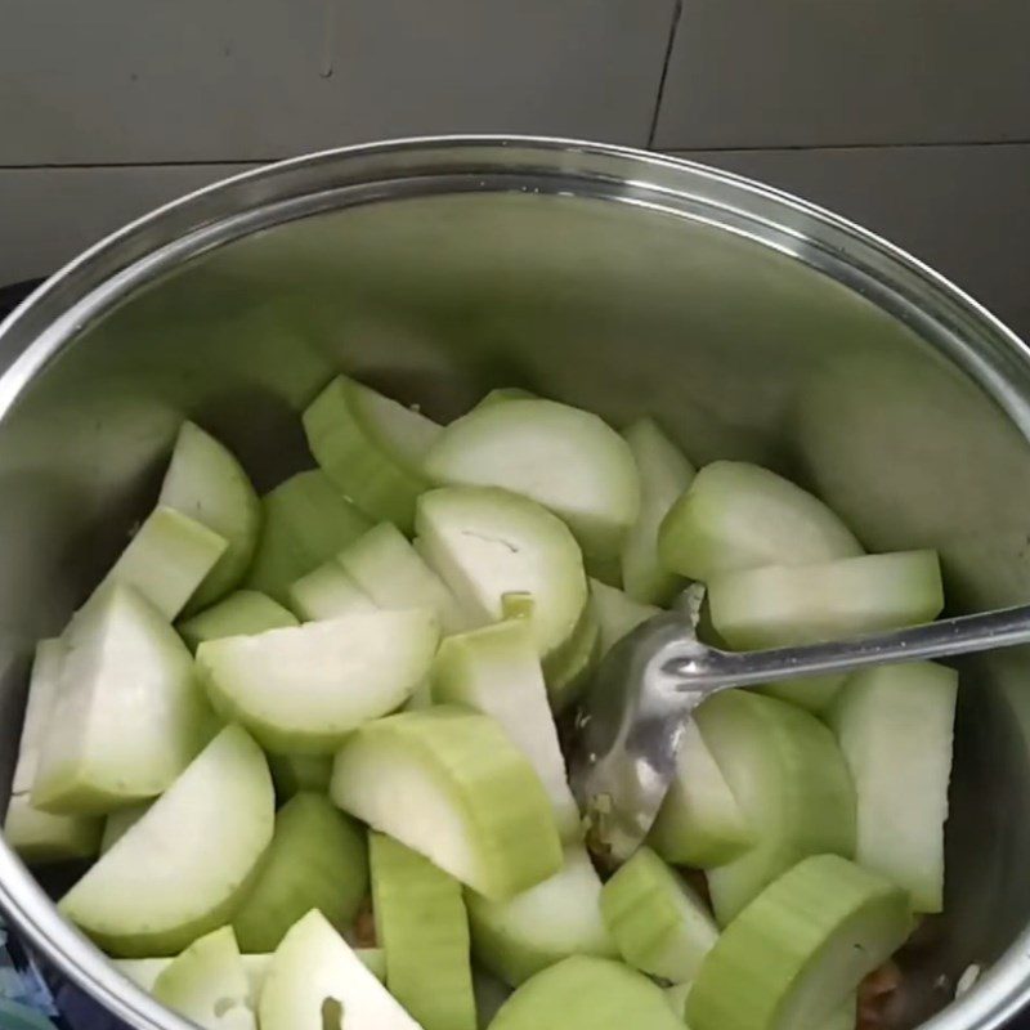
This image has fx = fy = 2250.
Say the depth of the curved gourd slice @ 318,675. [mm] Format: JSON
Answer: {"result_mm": 590}
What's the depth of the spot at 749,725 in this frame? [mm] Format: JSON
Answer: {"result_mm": 611}
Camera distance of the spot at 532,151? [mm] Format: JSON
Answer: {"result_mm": 624}
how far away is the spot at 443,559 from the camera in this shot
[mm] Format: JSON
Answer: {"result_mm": 628}
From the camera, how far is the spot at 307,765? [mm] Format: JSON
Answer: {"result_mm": 601}
